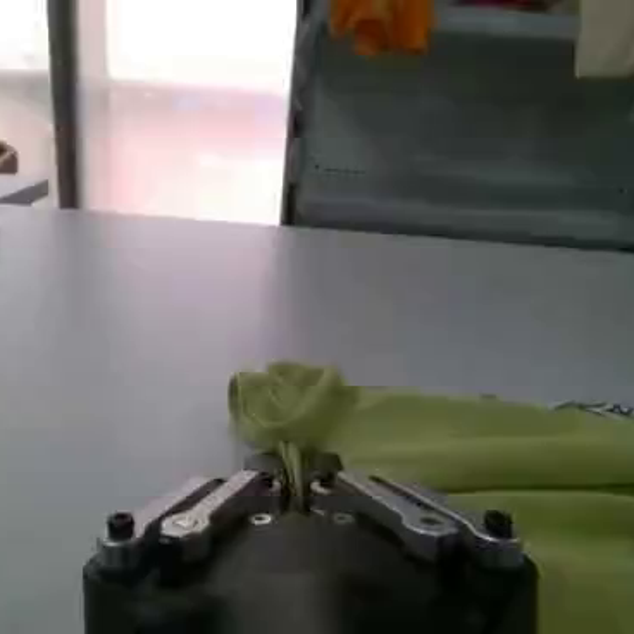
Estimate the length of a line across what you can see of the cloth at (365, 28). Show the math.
Actual size: about 17.7 cm
Edges: (329, 28), (429, 28)
Apparent size = 429 - 329 = 100 px
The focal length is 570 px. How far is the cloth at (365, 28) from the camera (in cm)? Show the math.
Distance = focal length * actual size / apparent size = 570 * 17.7 / 100 = 100.9 cm
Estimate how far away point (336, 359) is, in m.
0.325
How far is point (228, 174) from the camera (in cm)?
168.8
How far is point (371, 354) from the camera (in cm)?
33.4
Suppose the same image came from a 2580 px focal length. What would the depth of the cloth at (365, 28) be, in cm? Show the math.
Distance = focal length * actual size / apparent size = 2580 * 17.7 / 100 = 456.7 cm
